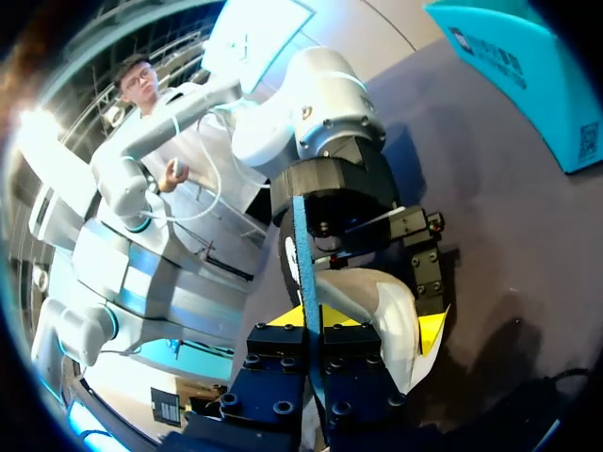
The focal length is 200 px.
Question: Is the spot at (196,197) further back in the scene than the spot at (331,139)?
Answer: Yes

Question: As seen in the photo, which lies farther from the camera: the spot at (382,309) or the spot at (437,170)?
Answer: The spot at (437,170)

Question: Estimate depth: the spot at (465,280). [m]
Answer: Approximately 0.14 m

